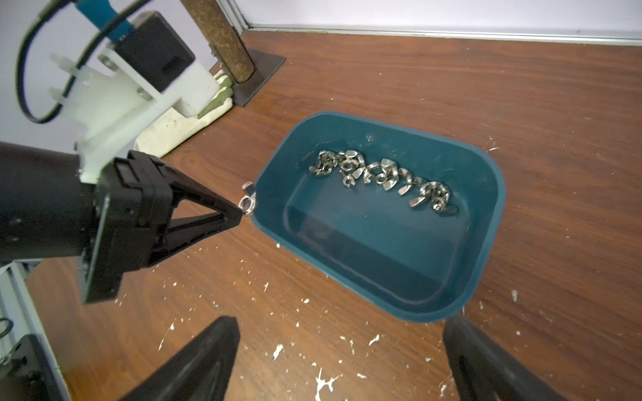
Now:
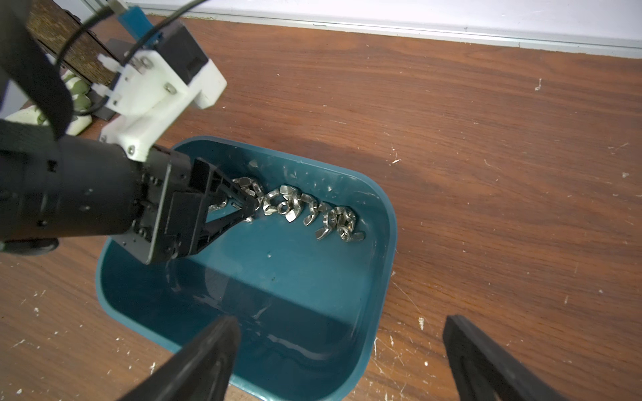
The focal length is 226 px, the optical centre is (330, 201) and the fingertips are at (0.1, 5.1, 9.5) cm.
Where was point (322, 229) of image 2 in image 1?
[417, 198]
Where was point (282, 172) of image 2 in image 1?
[385, 147]
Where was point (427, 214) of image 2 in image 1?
[526, 198]
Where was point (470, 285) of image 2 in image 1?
[574, 269]
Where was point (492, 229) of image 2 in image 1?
[604, 220]
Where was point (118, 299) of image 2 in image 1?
[262, 219]
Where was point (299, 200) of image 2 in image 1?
[397, 172]
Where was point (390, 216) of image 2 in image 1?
[499, 185]
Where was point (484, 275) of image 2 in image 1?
[592, 262]
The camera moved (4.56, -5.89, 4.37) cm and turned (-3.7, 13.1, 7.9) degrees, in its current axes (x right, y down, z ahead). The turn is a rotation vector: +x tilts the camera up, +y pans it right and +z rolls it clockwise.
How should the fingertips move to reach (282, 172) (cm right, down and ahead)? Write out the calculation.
Match in image 1: (385, 147)
Lens distortion: small
Without the rotation = (385, 147) rotated by (3.7, -13.1, -7.9) degrees = (324, 129)
Shift in y = 129 − 172 = -43 px
Pixels from centre = 129 − 201 = -72 px
Depth = (focal length × move down − pixels from centre × move ahead) / shift = (226 × (-5.89) − (-72) × 4.37) / (-43) = (-1331.14 − (-314.64)) / (-43) = -1016.5 / (-43) = 23.6 cm
Right of the camera ≈ -5.1 cm
Down from the camera ≈ -2.9 cm
Offset = (right, down, depth) − fingertips = (-5.1, -2.9, 23.6) − (0.1, 5.1, 9.5) = (-5.2, -8.0, 14.1) cm
Between the fingers? no
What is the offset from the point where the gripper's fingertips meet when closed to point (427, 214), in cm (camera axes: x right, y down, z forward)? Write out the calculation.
Match in image 1: (526, 198)
Lens distortion: small
Without the rotation = (526, 198) rotated by (3.7, -13.1, -7.9) degrees = (448, 165)
Shift in y = 165 − 214 = -49 px
Pixels from centre = 165 − 201 = -36 px
Depth = (focal length × move down − pixels from centre × move ahead) / shift = (226 × (-5.89) − (-36) × 4.37) / (-49) = (-1331.14 − (-157.32)) / (-49) = -1173.82 / (-49) = 24.0 cm
Right of the camera ≈ 10.3 cm
Down from the camera ≈ 1.2 cm
Offset = (right, down, depth) − fingertips = (10.3, 1.2, 24.0) − (0.1, 5.1, 9.5) = (10.2, -3.9, 14.5) cm
Between the fingers? no
